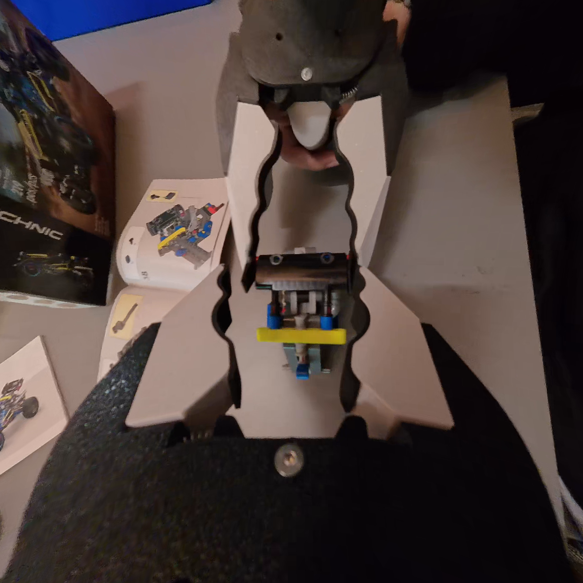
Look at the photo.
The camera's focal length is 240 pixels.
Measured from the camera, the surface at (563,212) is 19 cm away.
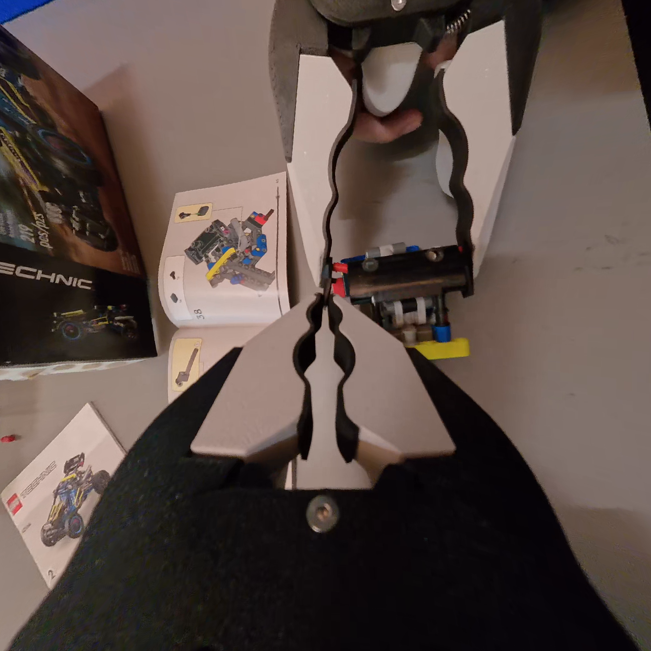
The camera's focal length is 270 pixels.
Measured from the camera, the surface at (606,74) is 18 cm away.
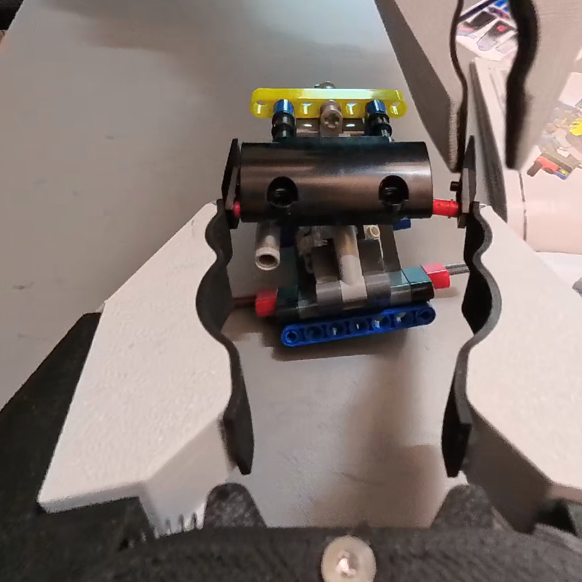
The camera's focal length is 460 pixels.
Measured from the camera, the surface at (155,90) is 24 cm away.
